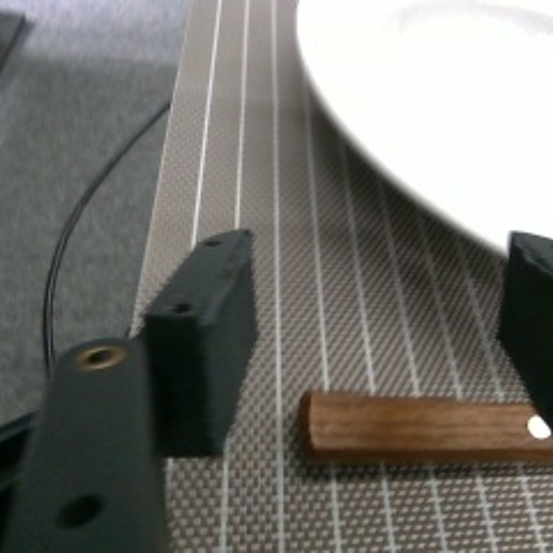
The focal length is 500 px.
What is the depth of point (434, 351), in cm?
14.9
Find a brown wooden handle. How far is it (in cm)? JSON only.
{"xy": [362, 429], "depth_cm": 11.8}
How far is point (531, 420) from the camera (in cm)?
13.0
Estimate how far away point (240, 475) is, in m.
0.12
